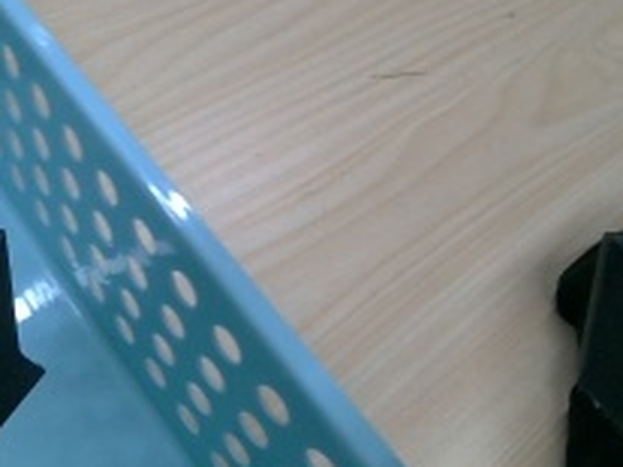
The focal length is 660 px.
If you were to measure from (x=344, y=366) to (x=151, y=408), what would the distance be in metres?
0.06

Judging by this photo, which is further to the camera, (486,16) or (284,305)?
(486,16)

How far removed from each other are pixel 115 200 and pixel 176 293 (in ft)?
0.08

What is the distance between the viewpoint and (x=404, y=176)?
0.27 m

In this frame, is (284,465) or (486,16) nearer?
(284,465)

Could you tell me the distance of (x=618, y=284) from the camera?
92mm

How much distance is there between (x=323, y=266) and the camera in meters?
0.23

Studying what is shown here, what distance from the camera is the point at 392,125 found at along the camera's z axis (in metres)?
0.28

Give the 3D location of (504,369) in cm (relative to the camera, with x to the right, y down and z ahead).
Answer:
(6.5, 4.7, 23.3)

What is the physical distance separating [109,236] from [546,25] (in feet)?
0.95

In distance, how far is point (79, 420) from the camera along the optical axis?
0.591 ft

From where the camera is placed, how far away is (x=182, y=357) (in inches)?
6.05

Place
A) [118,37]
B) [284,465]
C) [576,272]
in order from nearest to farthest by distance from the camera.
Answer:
[284,465], [576,272], [118,37]

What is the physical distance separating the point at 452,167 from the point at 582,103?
94 millimetres

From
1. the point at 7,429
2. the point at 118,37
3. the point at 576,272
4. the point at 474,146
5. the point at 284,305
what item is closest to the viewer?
the point at 7,429

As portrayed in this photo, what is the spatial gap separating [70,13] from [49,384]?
16.5cm

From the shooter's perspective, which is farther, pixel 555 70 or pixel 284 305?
pixel 555 70

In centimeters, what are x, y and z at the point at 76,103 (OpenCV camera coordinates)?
(-5.2, -2.9, 14.0)

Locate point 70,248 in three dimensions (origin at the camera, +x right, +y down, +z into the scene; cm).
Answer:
(-7.0, 0.4, 18.2)

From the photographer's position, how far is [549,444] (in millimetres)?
222

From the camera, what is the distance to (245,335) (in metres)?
0.13

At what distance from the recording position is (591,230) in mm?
284

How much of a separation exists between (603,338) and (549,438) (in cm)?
14.3
